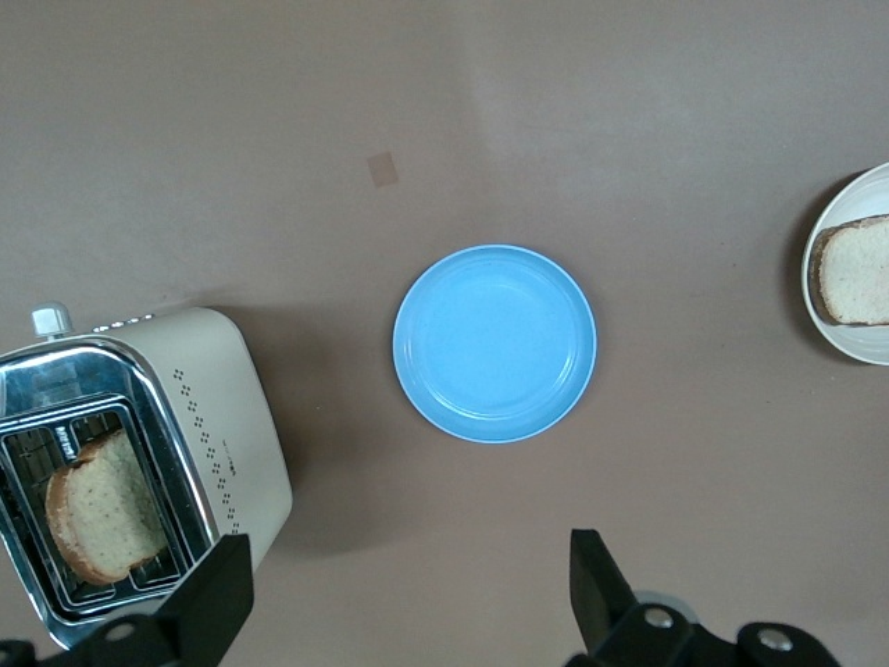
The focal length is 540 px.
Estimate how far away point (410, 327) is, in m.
0.533
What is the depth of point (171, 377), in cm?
39.7
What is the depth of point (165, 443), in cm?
38.2
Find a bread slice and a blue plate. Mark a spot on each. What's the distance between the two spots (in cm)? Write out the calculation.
Bread slice: at (106, 528), depth ~ 37.0 cm
Blue plate: at (495, 327), depth ~ 54.0 cm
Gap in the image plane ~ 31.8 cm
Depth gap = 54.0 - 37.0 = 17.0 cm
Total distance = sqrt(gap in the image plane**2 + depth gap**2) = sqrt(31.8**2 + 17.0**2) = 36.1 cm
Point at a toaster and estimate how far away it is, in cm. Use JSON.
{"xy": [168, 378], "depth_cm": 39.3}
